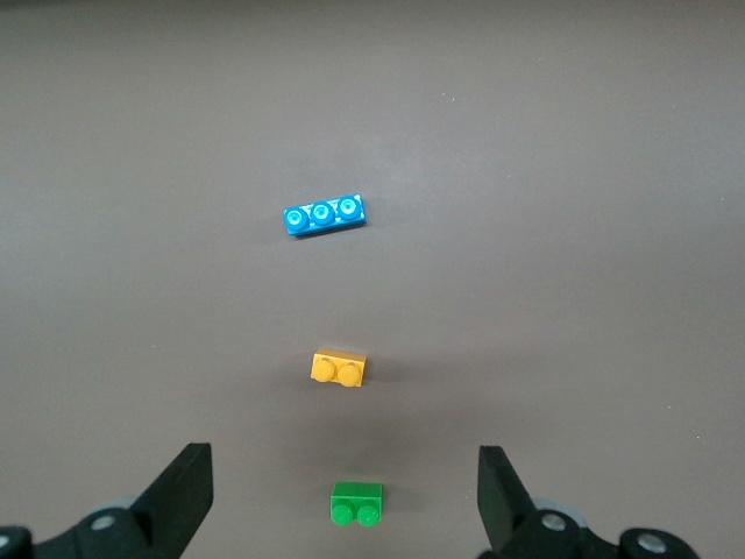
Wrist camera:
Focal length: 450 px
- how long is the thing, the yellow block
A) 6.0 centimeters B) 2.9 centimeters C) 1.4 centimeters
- A
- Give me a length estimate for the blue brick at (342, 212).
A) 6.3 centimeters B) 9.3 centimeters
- B
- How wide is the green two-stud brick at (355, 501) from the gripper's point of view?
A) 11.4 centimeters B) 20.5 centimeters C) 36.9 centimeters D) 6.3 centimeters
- D
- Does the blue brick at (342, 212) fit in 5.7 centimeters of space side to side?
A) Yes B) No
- A
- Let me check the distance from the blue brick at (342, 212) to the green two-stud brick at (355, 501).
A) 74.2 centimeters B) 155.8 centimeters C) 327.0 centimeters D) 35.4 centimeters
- D
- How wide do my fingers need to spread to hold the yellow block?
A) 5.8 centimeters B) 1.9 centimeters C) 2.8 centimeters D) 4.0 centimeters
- D
